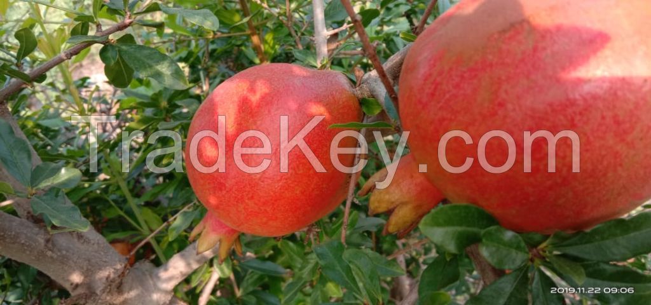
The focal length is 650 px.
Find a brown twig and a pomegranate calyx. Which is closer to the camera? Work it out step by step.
Brown twig: pixel (351, 191), depth ≈ 29.9 cm
Pomegranate calyx: pixel (216, 237), depth ≈ 35.5 cm
Comparison: 29.9 < 35.5
Answer: brown twig
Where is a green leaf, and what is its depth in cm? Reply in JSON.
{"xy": [456, 225], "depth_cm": 23.1}
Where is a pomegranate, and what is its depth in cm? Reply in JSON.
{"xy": [265, 117], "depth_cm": 30.6}
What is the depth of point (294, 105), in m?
0.307
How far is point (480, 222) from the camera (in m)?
0.234
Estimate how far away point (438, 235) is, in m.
0.229
